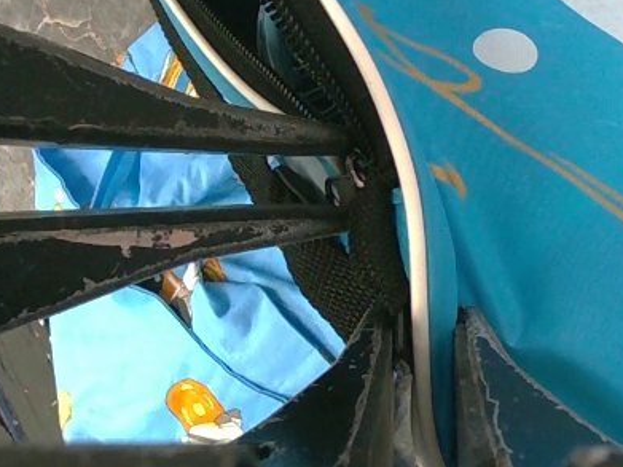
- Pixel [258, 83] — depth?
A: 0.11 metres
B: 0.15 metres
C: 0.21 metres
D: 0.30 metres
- B: 0.15 metres
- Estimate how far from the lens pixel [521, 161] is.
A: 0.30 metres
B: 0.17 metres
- B: 0.17 metres
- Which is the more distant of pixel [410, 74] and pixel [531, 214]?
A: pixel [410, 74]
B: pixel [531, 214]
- A: pixel [410, 74]
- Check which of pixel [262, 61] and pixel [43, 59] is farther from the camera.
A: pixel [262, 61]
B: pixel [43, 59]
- A: pixel [262, 61]
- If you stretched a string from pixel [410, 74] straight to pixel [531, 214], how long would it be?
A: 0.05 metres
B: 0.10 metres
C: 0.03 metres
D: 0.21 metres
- A: 0.05 metres
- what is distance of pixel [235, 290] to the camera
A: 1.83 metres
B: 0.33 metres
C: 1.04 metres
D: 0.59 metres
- B: 0.33 metres
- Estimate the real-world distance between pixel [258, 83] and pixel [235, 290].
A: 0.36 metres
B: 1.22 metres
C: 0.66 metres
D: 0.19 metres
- D: 0.19 metres
